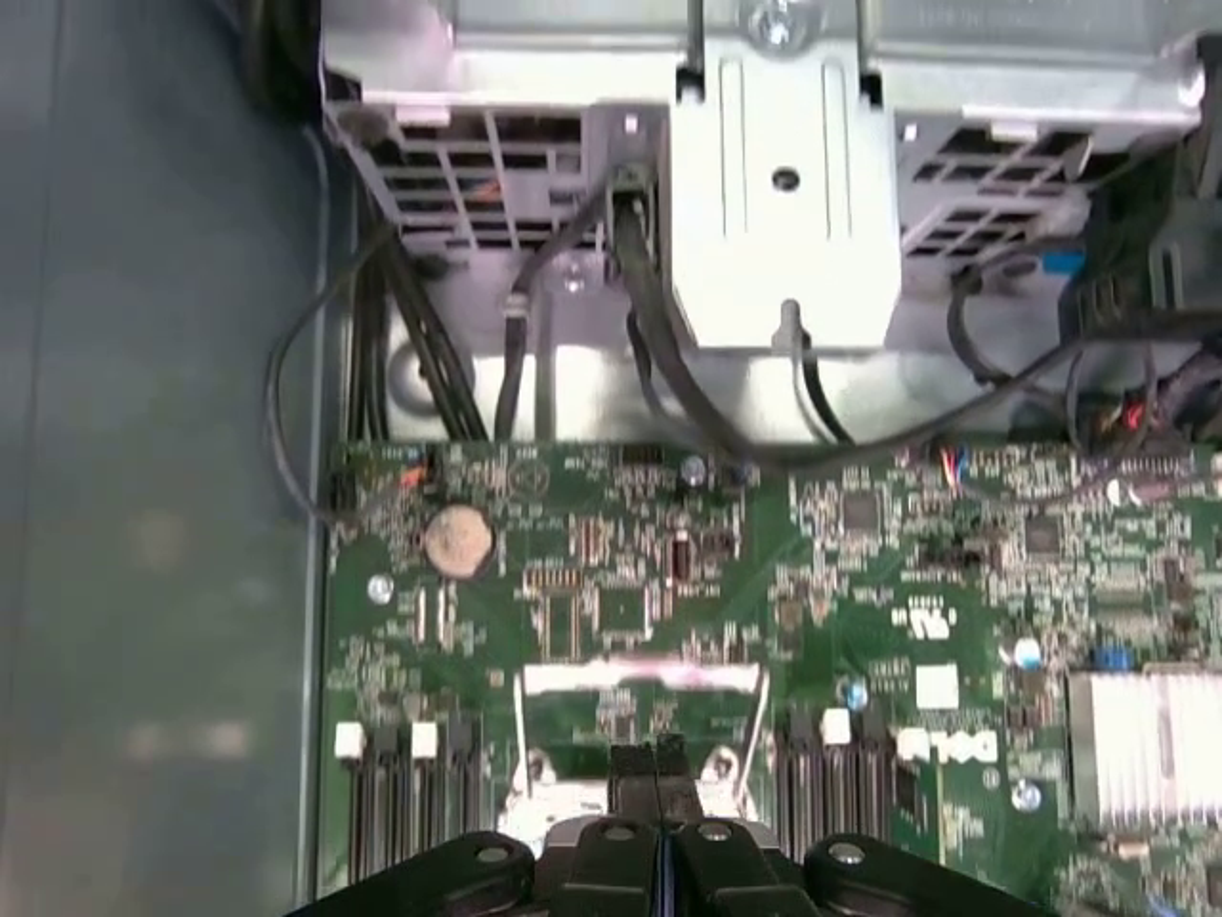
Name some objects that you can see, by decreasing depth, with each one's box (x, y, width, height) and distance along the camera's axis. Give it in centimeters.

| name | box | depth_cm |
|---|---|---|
| black cable | [493, 315, 36, 126] | 25.0 |
| black cable | [365, 271, 25, 170] | 24.9 |
| black cable | [346, 266, 23, 175] | 24.5 |
| black cable | [382, 245, 107, 196] | 24.4 |
| black cable | [796, 331, 59, 114] | 24.0 |
| black cable | [1064, 350, 26, 107] | 23.3 |
| black cable | [947, 237, 134, 149] | 23.1 |
| green circuit board | [319, 443, 903, 474] | 23.1 |
| silver heat sink | [1069, 672, 153, 157] | 22.2 |
| black cable | [263, 225, 132, 302] | 22.1 |
| black memory slot | [412, 758, 35, 96] | 21.8 |
| black memory slot | [393, 755, 19, 107] | 21.7 |
| black memory slot | [370, 753, 25, 122] | 21.7 |
| black memory slot | [359, 758, 19, 121] | 21.7 |
| black memory slot | [348, 762, 17, 123] | 21.6 |
| black memory slot | [451, 718, 40, 115] | 20.7 |
| black cable | [615, 208, 470, 266] | 16.5 |

